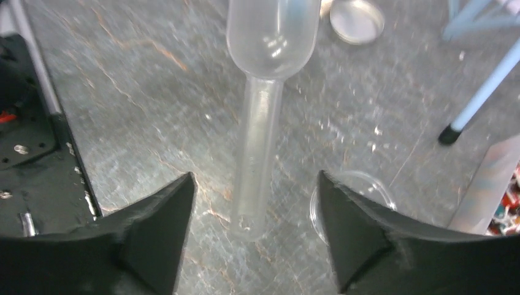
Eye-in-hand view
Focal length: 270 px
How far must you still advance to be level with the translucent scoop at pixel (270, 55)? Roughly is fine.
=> approximately 8 centimetres
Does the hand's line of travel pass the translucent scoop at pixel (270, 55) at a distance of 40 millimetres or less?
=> yes
